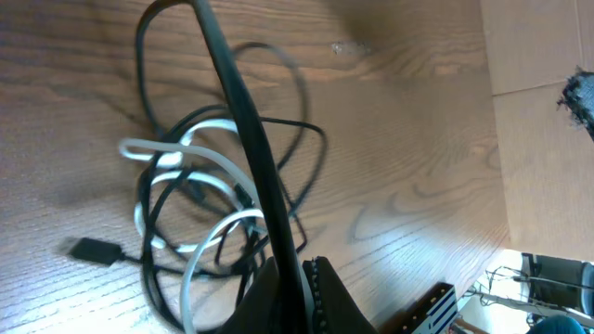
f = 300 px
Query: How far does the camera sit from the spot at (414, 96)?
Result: 527 mm
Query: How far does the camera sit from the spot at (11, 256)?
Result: 209 mm
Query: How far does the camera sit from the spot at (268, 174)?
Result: 73 mm
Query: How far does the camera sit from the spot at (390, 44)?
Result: 487 mm
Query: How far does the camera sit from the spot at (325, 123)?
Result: 395 mm
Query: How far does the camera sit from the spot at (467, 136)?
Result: 648 mm
